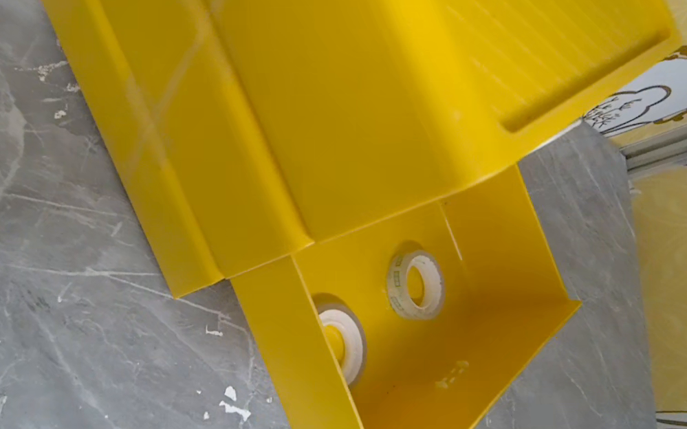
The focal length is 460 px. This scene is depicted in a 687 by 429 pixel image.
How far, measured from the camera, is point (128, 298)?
265mm

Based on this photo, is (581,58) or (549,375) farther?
(549,375)

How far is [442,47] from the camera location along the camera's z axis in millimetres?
126

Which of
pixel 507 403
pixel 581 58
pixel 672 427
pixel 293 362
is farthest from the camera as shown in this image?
pixel 672 427

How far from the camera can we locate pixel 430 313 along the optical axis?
0.307 metres

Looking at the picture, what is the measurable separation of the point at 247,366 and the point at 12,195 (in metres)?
0.180

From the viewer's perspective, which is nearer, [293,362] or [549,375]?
[293,362]

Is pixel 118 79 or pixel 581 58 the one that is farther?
pixel 118 79

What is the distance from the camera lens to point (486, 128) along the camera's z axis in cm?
12.9

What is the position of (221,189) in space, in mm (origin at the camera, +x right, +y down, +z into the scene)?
(-53, -10, 192)

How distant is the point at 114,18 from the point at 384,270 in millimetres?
203

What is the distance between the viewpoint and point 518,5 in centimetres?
16.4

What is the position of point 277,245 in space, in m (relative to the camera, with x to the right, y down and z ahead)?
(-0.027, 0.012, 0.178)

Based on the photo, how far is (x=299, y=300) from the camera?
0.188 metres

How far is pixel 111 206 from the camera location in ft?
0.896

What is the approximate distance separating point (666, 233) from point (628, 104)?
196 millimetres

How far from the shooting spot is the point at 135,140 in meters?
0.235

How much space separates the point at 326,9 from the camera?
0.131 metres

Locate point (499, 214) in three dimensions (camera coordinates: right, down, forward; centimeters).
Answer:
(9.7, 0.2, 32.9)

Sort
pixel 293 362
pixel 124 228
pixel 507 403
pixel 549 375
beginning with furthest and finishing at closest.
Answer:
pixel 549 375 > pixel 507 403 > pixel 124 228 > pixel 293 362

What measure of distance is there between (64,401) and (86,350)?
1.12 inches

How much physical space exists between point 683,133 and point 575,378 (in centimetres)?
44.3

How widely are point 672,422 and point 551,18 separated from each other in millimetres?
733
